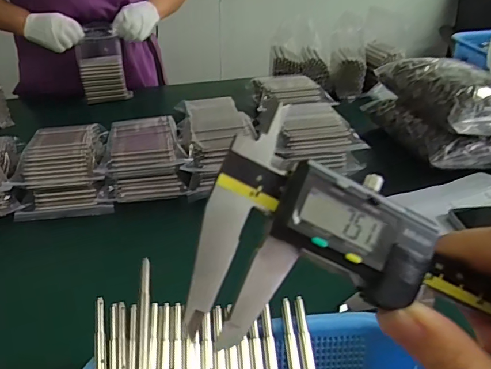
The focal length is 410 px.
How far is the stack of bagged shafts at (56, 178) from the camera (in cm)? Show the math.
Edges: (11, 179), (105, 178)
Physical span ≈ 15.4 cm
Span in the image = √((105 - 11)² + (179 - 178)²) = 94 px
Distance from the camera = focal length × physical span / span in the image = 410 × 15.4 / 94 = 67.2 cm
